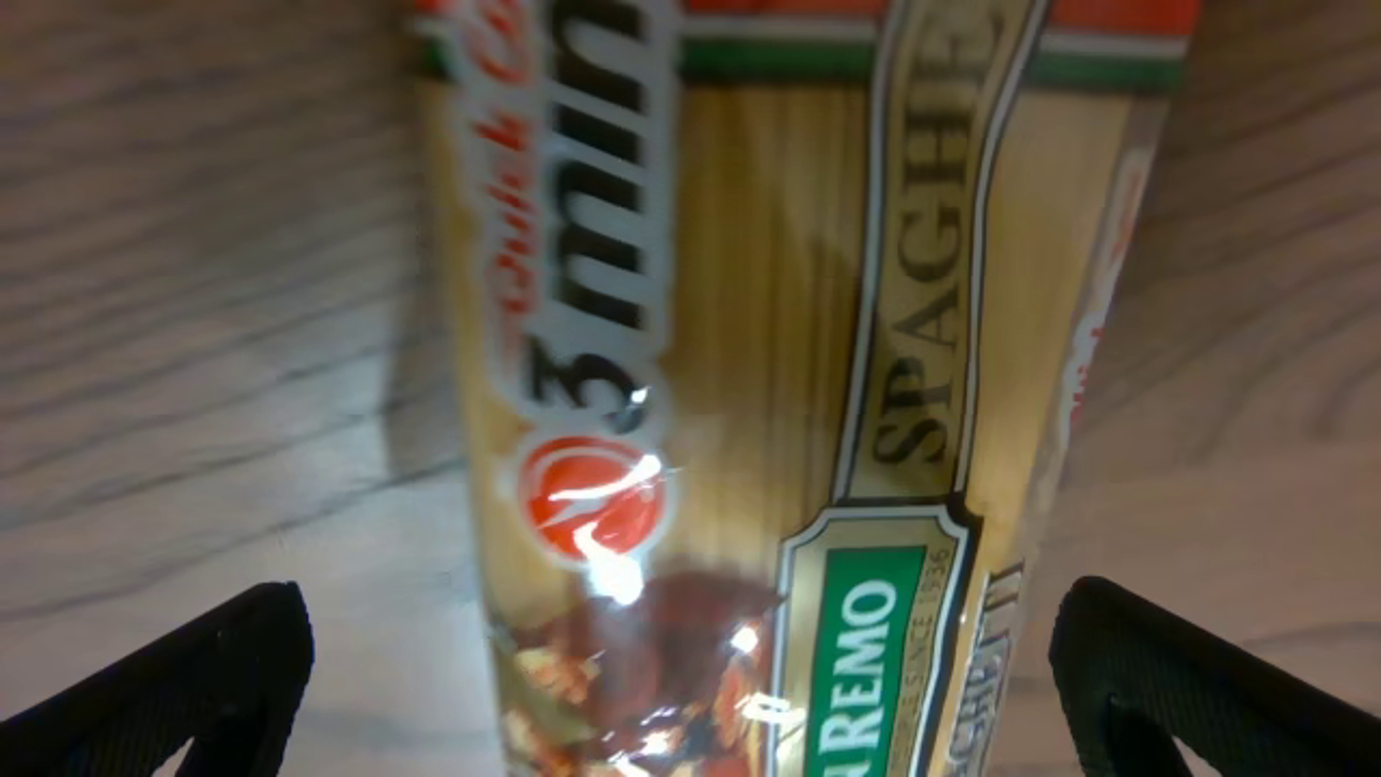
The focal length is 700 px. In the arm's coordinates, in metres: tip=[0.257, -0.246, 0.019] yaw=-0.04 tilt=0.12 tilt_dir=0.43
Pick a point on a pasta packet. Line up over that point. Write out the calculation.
Pasta packet: pixel (788, 197)
Going straight down, the gripper lands at: (682, 642)
Error right in the picture ~ 0.010 m
Error up in the picture ~ 0.059 m
Picture right, in the arm's axes = (cos(yaw), sin(yaw)) = (cos(-0.04), sin(-0.04)) = (0.999, -0.040)
Picture up, in the arm's axes = (-sin(yaw), cos(yaw)) = (0.040, 0.999)
Move = error right * picture right + error up * picture up = 0.010 * (0.999, -0.040) + 0.059 * (0.040, 0.999) = (0.012, 0.059) m
Goal = tip + move = (0.257, -0.246) + (0.012, 0.059) = (0.269, -0.187) m
Length of the move = sqrt(0.012**2 + 0.059**2) = 0.060 m
Lined up before moving (within 0.02 m)? 0.060 >= 0.02, so no
